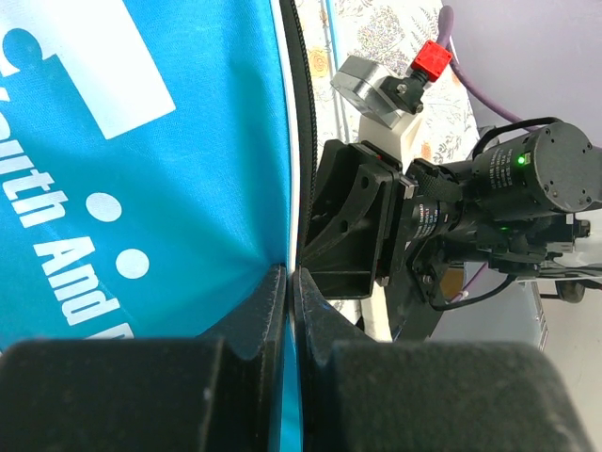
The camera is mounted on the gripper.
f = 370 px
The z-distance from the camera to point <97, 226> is 0.121 m.
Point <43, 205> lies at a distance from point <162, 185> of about 0.036 m.
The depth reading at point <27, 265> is 0.118 m.
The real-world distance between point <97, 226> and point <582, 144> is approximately 0.270 m.
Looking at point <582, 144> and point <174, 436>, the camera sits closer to point <174, 436>.
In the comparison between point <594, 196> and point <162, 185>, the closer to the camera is point <162, 185>.
